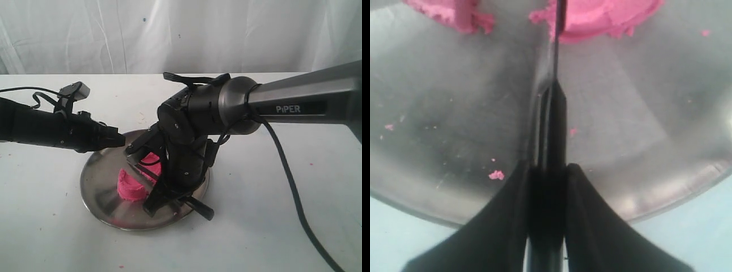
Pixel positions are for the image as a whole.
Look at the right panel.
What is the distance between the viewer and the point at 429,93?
12.2 centimetres

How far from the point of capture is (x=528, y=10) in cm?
11.8

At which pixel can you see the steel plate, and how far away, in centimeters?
(454, 113), 12.5 centimeters

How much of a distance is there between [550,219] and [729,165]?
97 millimetres

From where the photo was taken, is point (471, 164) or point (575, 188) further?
point (471, 164)

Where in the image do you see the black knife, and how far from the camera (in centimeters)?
(553,122), 11.5 centimeters

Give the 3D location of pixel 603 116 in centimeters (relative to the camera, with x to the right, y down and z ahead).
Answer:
(2.5, -0.3, 13.2)

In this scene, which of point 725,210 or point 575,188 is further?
point 725,210

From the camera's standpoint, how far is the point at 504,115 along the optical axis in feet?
0.419

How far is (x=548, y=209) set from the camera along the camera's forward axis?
10.1cm

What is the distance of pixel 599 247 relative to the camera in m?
0.065

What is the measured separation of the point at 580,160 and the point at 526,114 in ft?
0.115

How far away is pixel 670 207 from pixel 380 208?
14.2cm

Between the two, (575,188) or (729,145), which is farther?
(729,145)

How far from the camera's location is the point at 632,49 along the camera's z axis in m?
0.126

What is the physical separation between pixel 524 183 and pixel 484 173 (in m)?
0.041

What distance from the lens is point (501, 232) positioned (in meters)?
0.073

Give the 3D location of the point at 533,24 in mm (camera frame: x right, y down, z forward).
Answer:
(-7, -42, 119)

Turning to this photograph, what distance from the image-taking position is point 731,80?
0.133m
